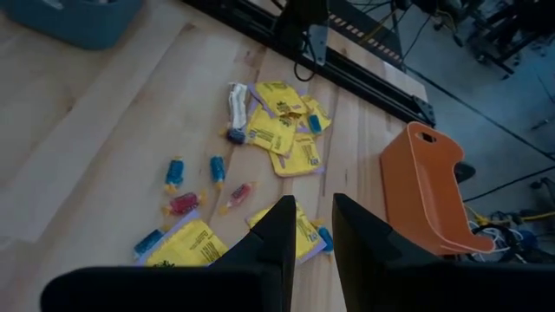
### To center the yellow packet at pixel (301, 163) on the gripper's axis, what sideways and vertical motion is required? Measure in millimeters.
20mm to the right, 96mm down

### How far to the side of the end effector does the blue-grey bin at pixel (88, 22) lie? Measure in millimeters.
228mm to the left

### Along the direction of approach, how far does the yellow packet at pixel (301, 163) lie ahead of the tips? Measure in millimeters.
285mm

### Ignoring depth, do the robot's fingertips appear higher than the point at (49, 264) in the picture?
yes

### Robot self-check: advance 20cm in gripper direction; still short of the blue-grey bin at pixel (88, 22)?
yes

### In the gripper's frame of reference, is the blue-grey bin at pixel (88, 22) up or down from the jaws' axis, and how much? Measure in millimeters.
87mm up

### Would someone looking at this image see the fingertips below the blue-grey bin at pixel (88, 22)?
yes

